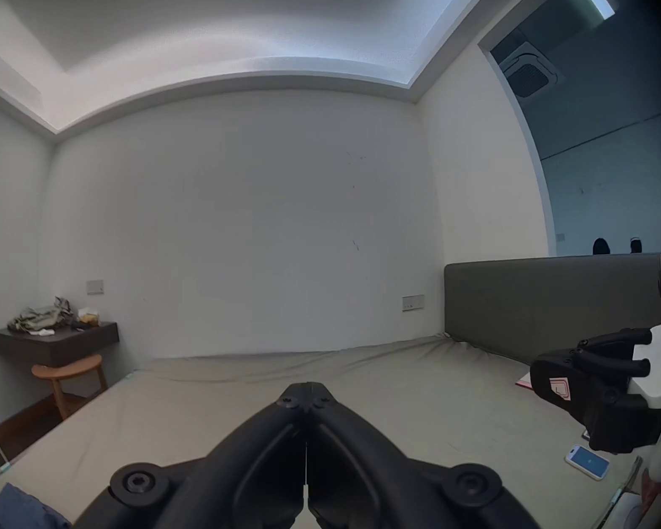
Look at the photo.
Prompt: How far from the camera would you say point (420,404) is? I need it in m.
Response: Close to 0.733 meters.

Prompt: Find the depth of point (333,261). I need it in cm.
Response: Depth: 144.7 centimeters.

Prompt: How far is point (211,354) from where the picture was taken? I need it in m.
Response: It's roughly 1.252 meters from the lens.

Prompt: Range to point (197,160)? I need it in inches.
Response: The depth is 51.0 inches.

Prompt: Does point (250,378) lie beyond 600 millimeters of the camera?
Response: yes

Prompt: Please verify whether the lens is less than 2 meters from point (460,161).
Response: yes

